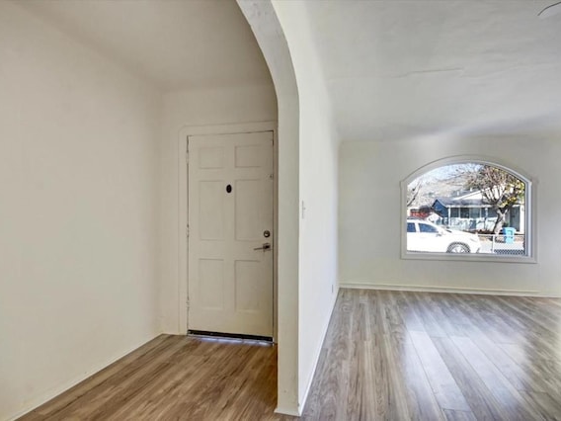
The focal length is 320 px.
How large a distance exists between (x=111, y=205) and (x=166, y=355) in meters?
1.42

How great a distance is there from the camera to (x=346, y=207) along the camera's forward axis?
5.54m

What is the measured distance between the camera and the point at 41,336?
217 centimetres

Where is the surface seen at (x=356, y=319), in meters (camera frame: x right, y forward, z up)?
(0.91, 3.88, -1.32)

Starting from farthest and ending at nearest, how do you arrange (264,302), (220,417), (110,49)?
(264,302) → (110,49) → (220,417)

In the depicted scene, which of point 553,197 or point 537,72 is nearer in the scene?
point 537,72

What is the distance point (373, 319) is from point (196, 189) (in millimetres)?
2587

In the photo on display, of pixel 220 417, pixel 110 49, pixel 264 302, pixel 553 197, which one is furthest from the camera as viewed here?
pixel 553 197

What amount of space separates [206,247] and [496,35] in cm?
298

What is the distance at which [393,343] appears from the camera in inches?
124

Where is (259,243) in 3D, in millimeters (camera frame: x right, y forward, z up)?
(-212, 3209, -331)

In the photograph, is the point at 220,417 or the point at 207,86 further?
the point at 207,86

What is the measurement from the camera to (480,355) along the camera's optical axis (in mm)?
2889

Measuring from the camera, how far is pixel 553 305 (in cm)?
446

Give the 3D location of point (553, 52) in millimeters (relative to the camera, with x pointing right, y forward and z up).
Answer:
(2088, 2451, 1205)

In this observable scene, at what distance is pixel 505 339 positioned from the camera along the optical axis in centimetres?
326

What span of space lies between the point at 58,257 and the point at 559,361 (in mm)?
4141

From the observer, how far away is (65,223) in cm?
235

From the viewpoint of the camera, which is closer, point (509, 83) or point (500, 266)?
point (509, 83)

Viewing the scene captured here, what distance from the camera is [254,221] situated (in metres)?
3.21

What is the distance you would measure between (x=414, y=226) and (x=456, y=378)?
3.23 m

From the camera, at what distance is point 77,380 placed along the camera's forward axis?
2.41 m

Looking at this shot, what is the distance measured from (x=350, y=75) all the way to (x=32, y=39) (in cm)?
238
